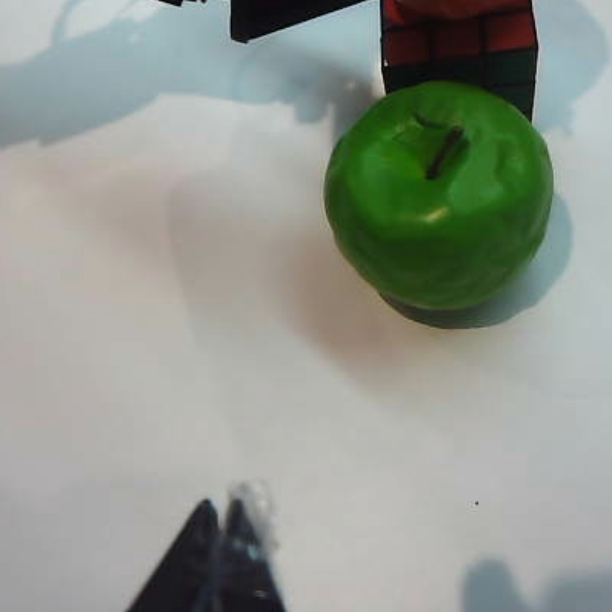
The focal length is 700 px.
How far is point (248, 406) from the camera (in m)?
0.279
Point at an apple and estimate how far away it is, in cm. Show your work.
Position in the image: (440, 182)
Opposite edges: (360, 274), (521, 113)
Apparent size = √((521 − 360)² + (274 − 113)²) = 228 px
Real size ≈ 7.6 cm
Depth = focal length × real size ÷ apparent size = 700 × 7.6 ÷ 228 = 23.3 cm
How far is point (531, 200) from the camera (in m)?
0.224
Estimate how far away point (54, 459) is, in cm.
29.1
